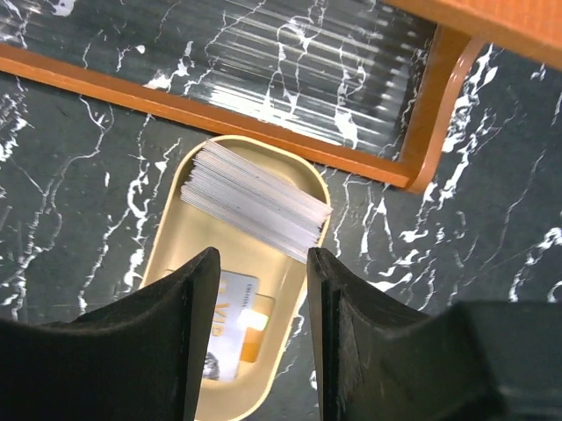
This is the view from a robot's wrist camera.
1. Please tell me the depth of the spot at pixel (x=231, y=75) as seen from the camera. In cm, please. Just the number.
24.9
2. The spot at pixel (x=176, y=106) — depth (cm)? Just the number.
22.1
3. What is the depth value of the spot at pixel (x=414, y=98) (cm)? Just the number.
26.7
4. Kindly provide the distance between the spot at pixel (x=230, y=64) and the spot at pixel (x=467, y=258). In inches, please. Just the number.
9.6
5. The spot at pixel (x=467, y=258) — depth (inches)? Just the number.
11.3
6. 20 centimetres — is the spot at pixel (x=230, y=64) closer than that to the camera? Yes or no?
No.
